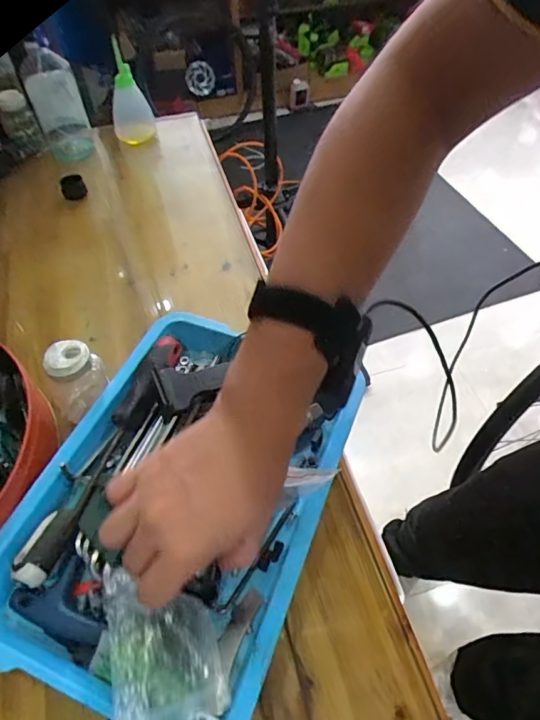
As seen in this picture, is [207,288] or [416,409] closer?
[207,288]

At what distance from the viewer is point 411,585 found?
105.8 centimetres

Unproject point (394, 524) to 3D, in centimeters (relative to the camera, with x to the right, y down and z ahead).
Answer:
(26.7, 35.1, 100.7)

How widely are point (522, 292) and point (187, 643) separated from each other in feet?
5.820

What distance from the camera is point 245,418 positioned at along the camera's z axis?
277 mm

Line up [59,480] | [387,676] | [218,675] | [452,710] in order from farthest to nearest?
[452,710] > [59,480] > [387,676] > [218,675]

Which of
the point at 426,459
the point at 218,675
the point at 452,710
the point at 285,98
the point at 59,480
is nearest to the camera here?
the point at 218,675

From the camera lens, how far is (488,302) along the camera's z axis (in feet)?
5.481

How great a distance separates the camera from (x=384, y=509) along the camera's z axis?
1242mm

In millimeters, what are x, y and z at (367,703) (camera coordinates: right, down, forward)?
(68, 240, 329)

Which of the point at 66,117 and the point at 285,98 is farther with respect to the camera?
the point at 285,98

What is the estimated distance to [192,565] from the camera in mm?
273

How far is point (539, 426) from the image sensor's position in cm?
100.5

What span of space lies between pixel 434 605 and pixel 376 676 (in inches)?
34.79

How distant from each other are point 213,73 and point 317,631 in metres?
2.111

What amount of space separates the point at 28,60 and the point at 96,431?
0.574m

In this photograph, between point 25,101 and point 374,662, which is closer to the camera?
point 374,662

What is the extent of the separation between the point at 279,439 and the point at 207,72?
202.2 centimetres

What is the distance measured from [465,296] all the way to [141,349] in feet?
4.624

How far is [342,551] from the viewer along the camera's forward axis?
383 millimetres

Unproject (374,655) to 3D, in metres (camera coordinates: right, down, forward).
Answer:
(0.077, 0.217, 0.346)

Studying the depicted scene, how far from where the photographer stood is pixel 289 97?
2.507 meters

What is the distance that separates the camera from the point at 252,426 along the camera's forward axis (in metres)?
0.278
